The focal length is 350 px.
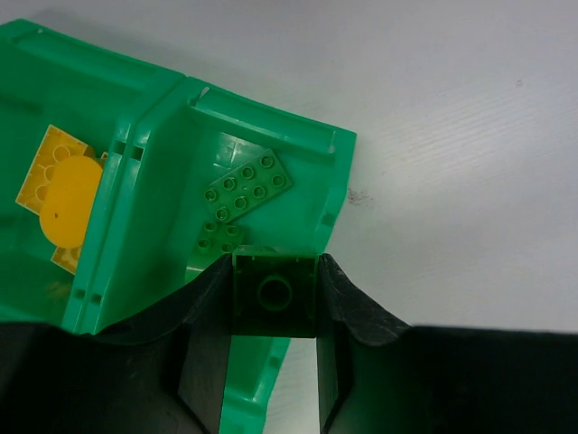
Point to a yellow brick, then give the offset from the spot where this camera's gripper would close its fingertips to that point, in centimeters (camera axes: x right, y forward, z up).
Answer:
(63, 185), offset (-13.9, 7.8, 4.1)

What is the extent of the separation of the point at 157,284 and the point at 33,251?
0.353 feet

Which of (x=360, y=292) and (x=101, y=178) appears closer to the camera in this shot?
(x=360, y=292)

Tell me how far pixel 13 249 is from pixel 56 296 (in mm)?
72

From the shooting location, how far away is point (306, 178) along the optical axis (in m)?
0.26

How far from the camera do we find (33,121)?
259 millimetres

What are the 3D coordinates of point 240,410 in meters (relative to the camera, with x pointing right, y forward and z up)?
(-0.026, 0.202, -0.108)

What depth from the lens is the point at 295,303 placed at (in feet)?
0.42

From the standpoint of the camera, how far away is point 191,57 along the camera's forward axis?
0.864ft

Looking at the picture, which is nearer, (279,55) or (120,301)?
(120,301)

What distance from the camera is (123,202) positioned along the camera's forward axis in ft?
0.64

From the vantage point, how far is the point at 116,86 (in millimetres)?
223

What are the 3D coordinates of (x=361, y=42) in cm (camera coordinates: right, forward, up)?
(5.6, 25.5, 13.0)

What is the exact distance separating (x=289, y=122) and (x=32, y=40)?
174 mm

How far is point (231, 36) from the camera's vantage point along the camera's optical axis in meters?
0.26

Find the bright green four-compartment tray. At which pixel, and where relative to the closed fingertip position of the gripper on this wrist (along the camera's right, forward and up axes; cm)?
[339, 194], offset (3.5, 4.2, 3.2)

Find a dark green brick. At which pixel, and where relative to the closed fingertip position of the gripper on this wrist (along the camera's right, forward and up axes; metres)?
(273, 287), offset (0.001, -0.021, -0.006)

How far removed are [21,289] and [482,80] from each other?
1.164ft

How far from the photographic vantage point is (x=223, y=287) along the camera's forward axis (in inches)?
4.58

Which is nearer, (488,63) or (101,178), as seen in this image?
(101,178)
